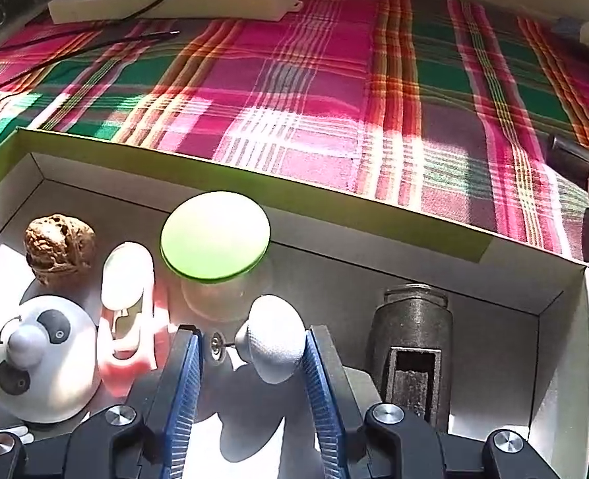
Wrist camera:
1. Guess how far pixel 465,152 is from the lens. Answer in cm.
The depth is 19.3 cm.
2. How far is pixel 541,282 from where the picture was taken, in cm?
The depth is 12.2 cm.
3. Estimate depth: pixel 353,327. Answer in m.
0.135 m, roughly.
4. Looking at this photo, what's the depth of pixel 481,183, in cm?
Estimated at 18.0 cm.
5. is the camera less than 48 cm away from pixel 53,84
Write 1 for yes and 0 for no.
1
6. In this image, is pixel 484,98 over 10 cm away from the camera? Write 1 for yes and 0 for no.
1
